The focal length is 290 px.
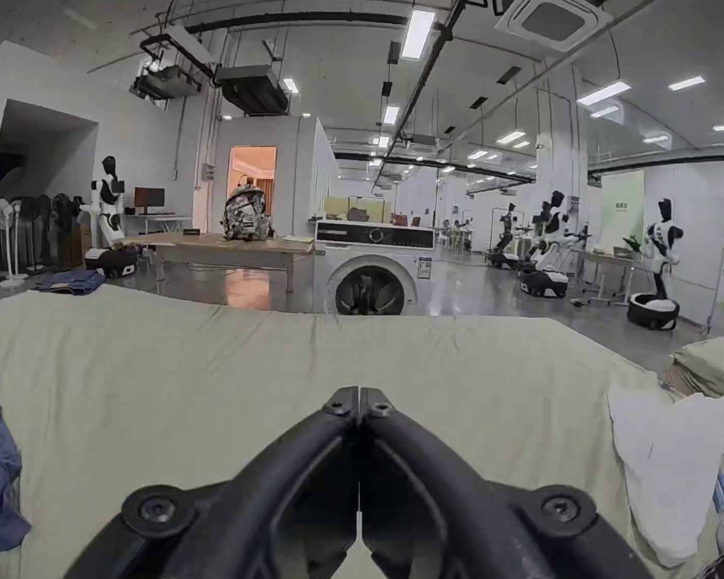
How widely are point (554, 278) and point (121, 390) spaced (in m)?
4.508

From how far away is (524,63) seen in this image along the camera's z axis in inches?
193.87

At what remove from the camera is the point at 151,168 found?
14.942ft

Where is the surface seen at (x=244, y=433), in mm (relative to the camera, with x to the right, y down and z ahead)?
(-168, 211, 370)

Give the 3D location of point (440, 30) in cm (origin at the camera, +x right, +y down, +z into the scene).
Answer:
(112.7, -357.2, 287.4)

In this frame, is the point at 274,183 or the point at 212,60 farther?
the point at 274,183

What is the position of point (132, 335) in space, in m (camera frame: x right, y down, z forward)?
(-0.566, 0.128, 0.573)

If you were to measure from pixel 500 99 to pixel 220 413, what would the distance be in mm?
10215

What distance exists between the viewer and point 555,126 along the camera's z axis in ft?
16.283

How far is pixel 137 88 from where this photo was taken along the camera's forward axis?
3.626 meters

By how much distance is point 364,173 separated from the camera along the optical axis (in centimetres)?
764.4

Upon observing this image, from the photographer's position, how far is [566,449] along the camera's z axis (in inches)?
13.16

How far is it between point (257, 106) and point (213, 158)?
5.287 feet

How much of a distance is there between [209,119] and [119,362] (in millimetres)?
6681

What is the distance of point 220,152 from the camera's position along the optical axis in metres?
5.712

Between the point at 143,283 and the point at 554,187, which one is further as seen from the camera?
the point at 554,187

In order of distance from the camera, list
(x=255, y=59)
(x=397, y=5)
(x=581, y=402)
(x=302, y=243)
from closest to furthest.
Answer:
1. (x=581, y=402)
2. (x=302, y=243)
3. (x=397, y=5)
4. (x=255, y=59)

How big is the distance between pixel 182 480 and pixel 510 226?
701.0cm

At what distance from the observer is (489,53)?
4839 millimetres

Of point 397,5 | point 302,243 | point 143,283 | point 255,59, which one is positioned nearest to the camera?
point 302,243

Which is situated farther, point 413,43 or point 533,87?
point 533,87

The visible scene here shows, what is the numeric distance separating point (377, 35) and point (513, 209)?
5.126 m

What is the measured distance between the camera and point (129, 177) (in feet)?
13.178
